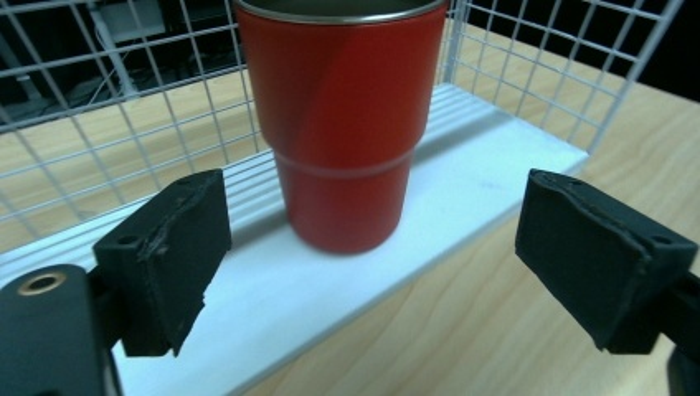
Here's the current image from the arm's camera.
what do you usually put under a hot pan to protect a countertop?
A trivet
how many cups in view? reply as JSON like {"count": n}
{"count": 1}
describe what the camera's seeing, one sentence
A red tumbler with a metal rim stands on a white board in front of a wire mesh, with black gripper fingers on either side and a light wood surface below.
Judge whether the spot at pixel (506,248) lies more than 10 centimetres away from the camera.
yep
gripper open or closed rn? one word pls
Open
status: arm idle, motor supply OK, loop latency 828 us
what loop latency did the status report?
The reported loop latency is 828 us.
